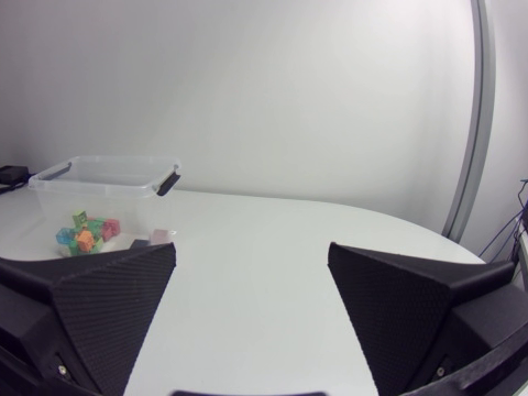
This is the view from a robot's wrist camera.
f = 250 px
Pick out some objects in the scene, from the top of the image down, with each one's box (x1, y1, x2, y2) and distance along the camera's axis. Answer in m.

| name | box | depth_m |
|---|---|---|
| clear plastic storage box | [29, 156, 180, 255] | 0.341 |
| colorful toy block | [73, 210, 87, 227] | 0.357 |
| colorful toy block | [56, 228, 75, 245] | 0.378 |
| colorful toy block | [77, 231, 95, 252] | 0.380 |

